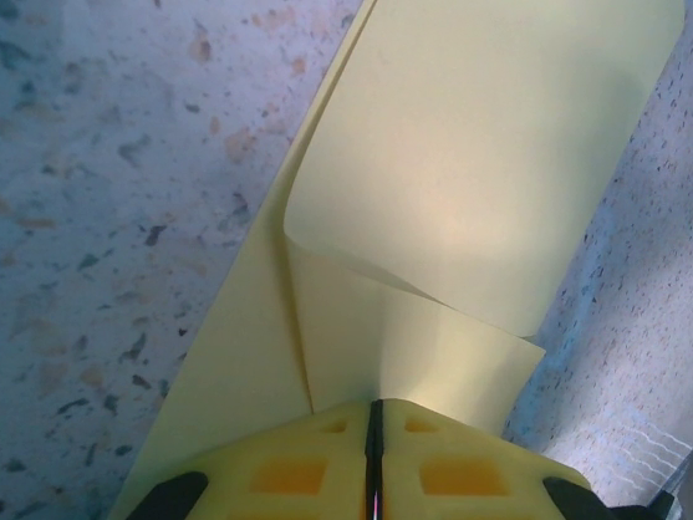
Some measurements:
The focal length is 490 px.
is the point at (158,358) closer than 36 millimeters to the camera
No

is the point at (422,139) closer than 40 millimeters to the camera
No

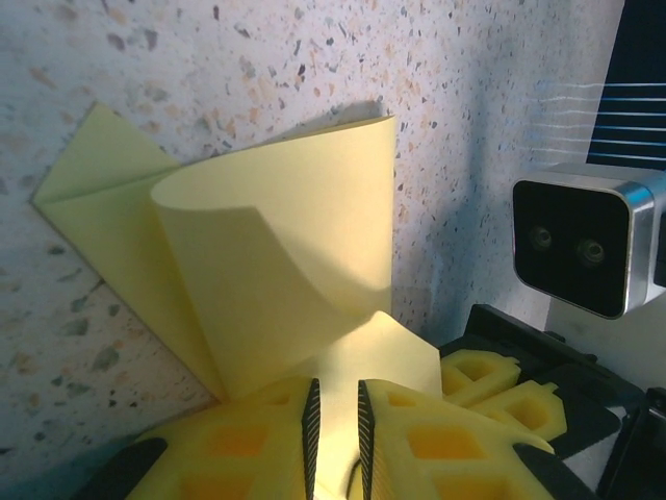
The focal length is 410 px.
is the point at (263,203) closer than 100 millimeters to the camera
Yes

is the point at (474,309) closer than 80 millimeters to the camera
No

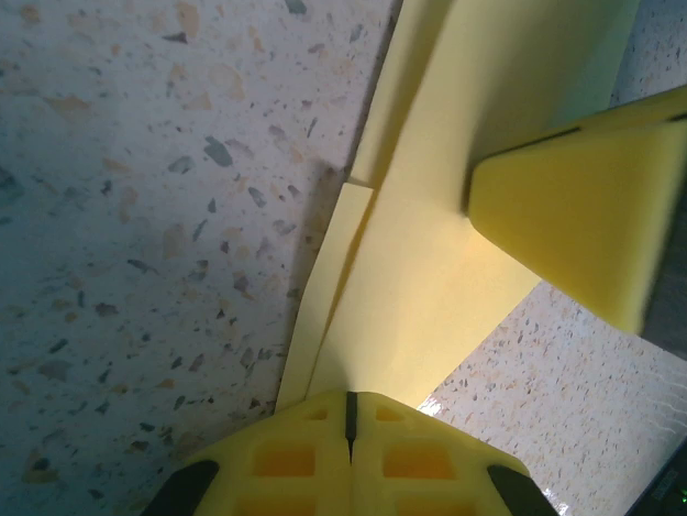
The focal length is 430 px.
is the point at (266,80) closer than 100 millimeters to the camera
Yes

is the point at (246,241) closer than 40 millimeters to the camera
No

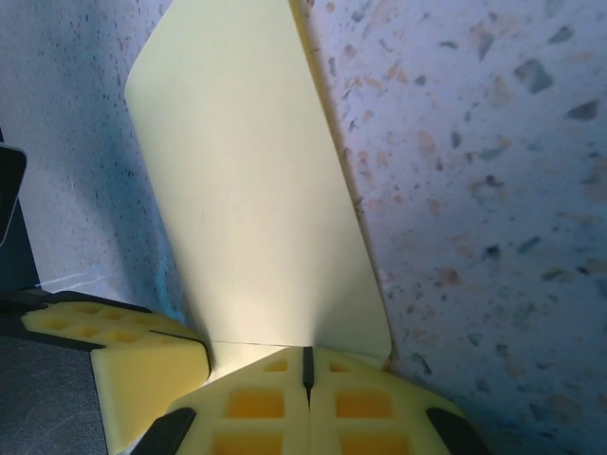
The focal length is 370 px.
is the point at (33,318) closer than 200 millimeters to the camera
Yes

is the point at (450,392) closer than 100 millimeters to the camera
Yes

